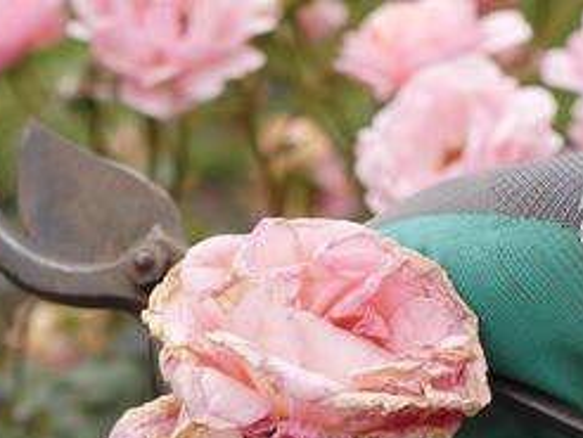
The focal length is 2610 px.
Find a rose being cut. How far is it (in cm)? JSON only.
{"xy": [318, 335], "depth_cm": 57.0}
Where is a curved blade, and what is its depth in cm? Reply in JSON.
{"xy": [77, 228], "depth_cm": 66.7}
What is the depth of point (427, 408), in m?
0.57
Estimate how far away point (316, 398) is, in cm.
55.9
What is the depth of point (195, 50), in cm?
79.4
